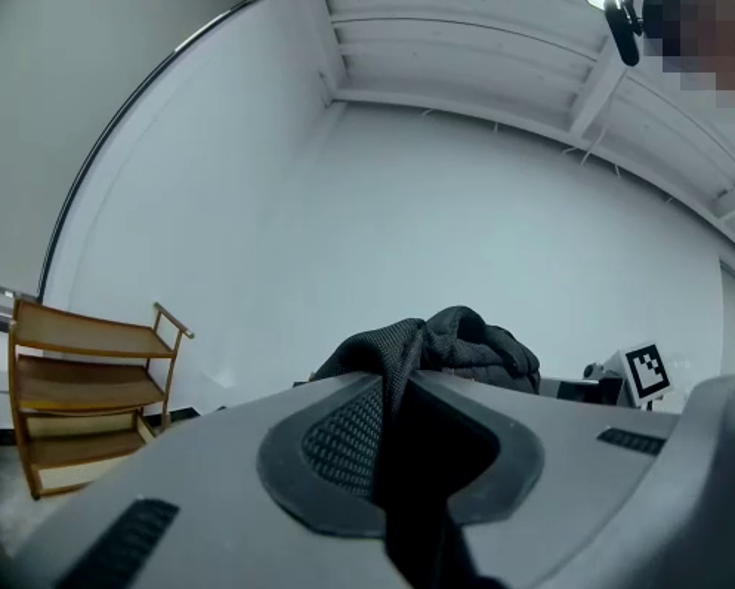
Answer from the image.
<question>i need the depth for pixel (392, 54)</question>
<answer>1.012 m</answer>
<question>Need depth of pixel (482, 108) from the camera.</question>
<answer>1.043 m</answer>
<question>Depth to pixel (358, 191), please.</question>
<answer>1.328 m</answer>
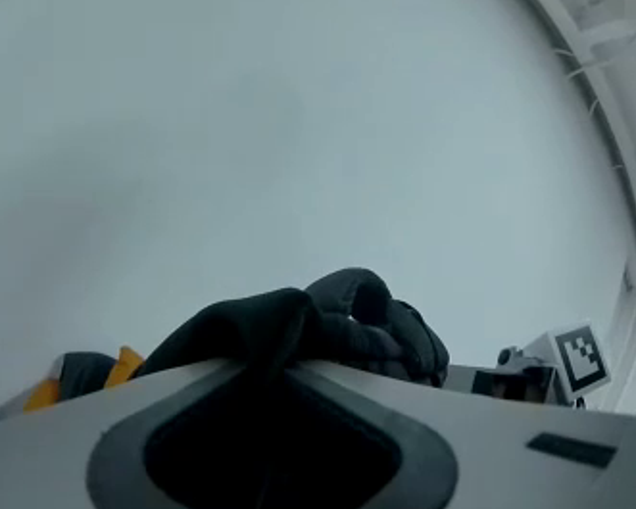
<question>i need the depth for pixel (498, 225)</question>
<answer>1.044 m</answer>
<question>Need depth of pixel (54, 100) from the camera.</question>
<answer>0.400 m</answer>
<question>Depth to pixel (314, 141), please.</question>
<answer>0.676 m</answer>
